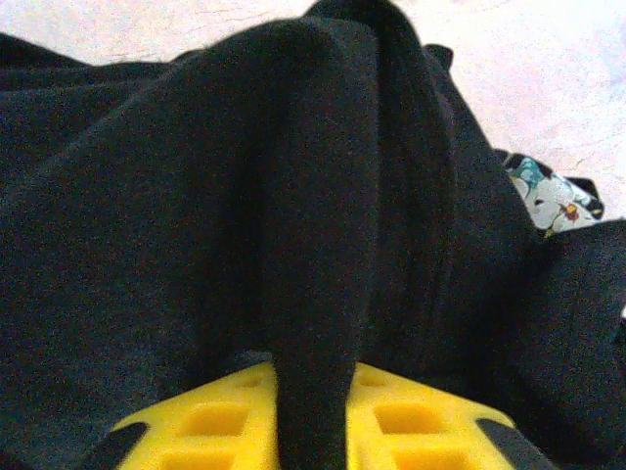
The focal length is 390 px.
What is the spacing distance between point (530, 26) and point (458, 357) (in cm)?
26.2

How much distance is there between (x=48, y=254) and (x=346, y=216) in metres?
0.068

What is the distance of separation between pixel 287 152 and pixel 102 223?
47mm

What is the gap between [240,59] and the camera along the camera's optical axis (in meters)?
0.074

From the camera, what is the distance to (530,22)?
269 mm

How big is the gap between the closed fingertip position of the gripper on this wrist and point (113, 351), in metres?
0.050

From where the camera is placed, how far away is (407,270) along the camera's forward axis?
98mm

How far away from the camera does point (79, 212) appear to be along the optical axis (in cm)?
8.5

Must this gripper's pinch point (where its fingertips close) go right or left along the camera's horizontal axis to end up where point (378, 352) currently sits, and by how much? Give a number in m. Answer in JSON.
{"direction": "right", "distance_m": 0.018}

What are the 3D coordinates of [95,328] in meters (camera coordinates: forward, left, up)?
(0.093, 0.052, -0.022)

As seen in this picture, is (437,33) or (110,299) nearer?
(110,299)

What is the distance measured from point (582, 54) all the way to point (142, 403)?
364mm

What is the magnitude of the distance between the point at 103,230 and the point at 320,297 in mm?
54

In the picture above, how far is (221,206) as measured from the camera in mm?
89

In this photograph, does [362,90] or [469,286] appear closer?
[362,90]

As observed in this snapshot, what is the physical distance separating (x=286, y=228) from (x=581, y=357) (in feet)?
0.319

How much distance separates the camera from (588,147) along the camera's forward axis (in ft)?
0.929

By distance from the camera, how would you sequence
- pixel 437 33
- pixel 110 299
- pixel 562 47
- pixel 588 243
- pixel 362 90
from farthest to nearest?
pixel 562 47
pixel 437 33
pixel 588 243
pixel 110 299
pixel 362 90

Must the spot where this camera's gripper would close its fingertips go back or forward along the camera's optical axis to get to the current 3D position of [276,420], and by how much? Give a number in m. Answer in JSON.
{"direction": "back", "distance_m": 0.022}

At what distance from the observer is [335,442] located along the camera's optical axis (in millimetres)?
66

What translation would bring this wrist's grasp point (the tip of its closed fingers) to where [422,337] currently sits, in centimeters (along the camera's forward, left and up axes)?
(1.0, -3.0, 0.8)

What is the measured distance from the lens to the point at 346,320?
6.7 cm

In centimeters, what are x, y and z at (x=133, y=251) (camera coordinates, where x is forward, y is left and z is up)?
(8.9, 4.1, -0.3)

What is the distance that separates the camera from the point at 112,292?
0.299 feet

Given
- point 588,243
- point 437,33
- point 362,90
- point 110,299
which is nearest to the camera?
point 362,90

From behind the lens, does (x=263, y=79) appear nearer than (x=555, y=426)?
Yes

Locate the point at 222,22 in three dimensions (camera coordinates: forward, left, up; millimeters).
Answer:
(180, 40, 101)
